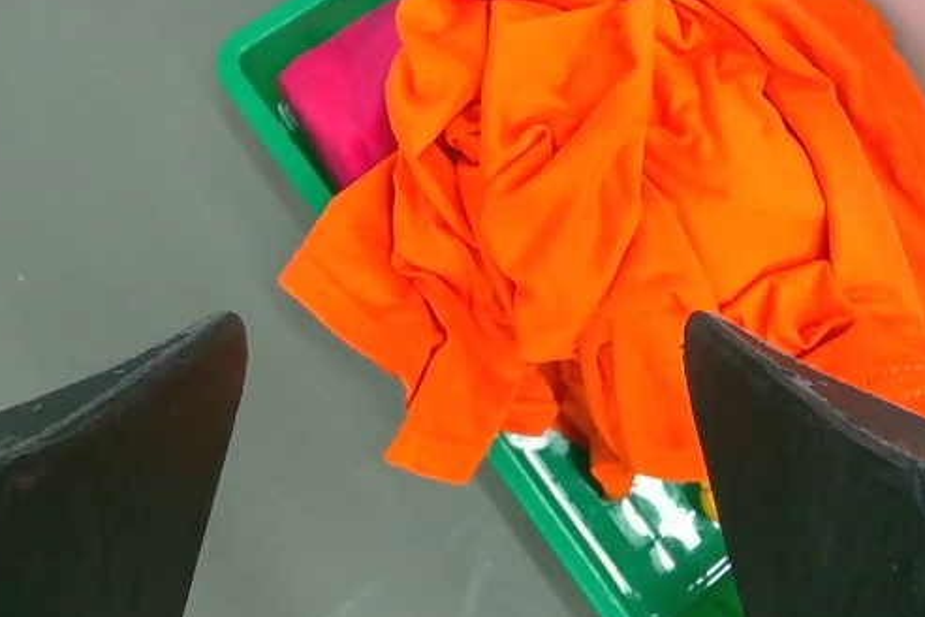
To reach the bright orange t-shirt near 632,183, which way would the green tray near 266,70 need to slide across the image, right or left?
Right.
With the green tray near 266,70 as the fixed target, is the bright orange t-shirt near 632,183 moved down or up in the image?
Up.
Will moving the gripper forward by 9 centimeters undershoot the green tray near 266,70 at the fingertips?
Yes.
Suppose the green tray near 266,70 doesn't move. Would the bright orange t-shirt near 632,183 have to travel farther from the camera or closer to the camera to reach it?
Farther.
